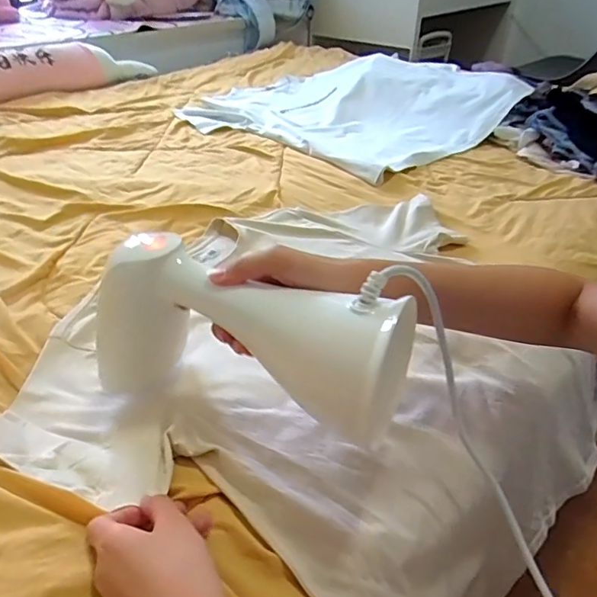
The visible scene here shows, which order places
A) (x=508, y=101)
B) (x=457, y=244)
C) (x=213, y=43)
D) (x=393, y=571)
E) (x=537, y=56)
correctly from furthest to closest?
(x=537, y=56) → (x=213, y=43) → (x=508, y=101) → (x=457, y=244) → (x=393, y=571)

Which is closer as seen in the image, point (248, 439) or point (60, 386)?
point (248, 439)

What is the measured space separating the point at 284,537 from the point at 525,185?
2.539 ft

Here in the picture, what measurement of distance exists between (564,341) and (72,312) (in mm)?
513

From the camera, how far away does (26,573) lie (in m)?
0.285

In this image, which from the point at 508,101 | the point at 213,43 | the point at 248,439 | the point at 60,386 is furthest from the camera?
the point at 213,43

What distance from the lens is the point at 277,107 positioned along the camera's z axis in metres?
1.267

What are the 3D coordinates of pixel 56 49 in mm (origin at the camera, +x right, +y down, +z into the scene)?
(-626, -640, 1311)

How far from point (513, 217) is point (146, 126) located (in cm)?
79.1

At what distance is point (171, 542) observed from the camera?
293mm

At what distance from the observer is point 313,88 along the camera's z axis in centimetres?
136.3

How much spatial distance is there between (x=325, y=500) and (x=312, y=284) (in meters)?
0.172

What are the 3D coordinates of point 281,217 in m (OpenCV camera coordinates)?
(-0.027, -0.122, 0.774)

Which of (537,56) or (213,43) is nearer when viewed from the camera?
(213,43)

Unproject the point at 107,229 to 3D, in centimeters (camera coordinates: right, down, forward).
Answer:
(-28.2, -10.1, 74.1)

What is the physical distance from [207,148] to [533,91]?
69.6 cm

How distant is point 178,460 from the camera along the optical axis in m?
0.412

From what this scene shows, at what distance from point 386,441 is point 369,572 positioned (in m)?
0.113

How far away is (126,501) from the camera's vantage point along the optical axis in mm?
357

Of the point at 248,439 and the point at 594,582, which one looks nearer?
the point at 248,439

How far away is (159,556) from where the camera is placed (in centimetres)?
28.6

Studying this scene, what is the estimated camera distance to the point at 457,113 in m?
1.117

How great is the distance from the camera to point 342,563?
0.364 metres
